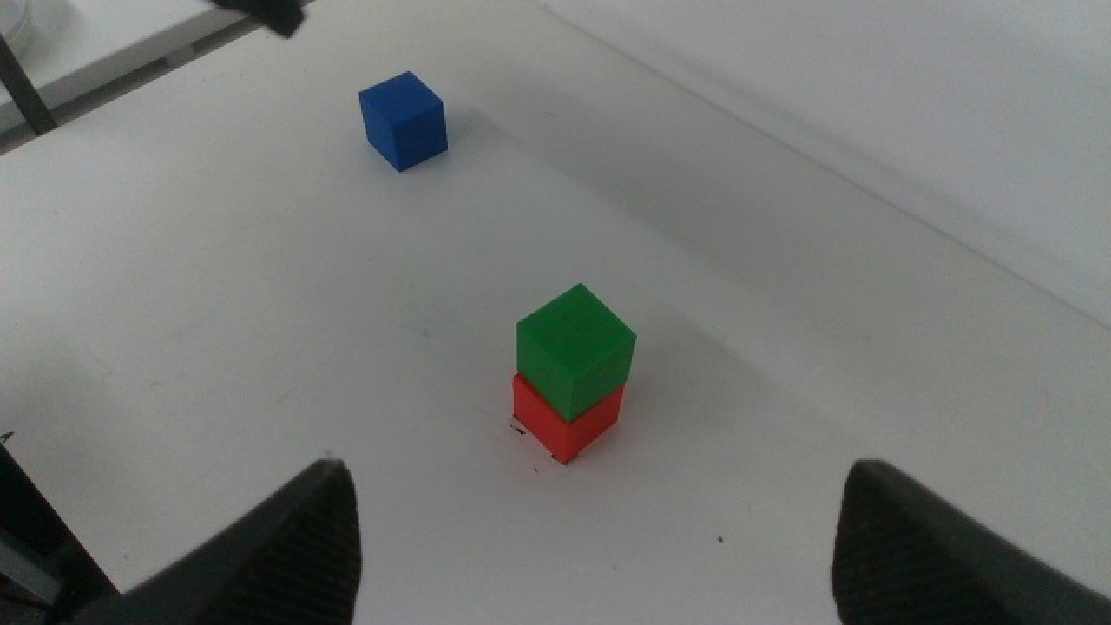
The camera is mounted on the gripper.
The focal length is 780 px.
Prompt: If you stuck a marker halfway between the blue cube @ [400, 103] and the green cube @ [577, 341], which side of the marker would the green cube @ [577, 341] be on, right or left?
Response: Right.

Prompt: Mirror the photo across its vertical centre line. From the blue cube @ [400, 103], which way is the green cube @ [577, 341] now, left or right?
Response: Left.

